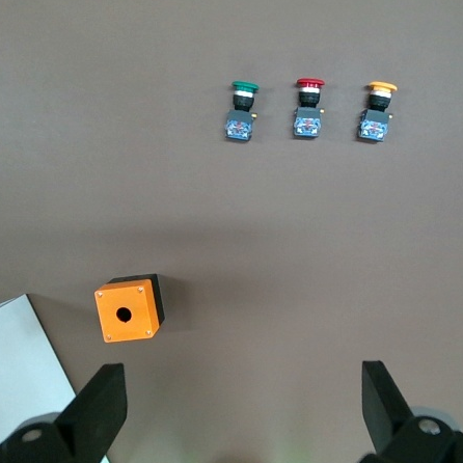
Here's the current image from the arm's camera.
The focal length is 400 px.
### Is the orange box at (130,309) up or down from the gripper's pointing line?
In the end effector's frame, the vertical direction toward the orange box at (130,309) is down.

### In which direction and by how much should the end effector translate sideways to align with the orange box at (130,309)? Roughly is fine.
Roughly 7 inches left for the orange box at (130,309).

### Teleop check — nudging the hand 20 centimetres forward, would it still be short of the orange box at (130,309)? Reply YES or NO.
YES

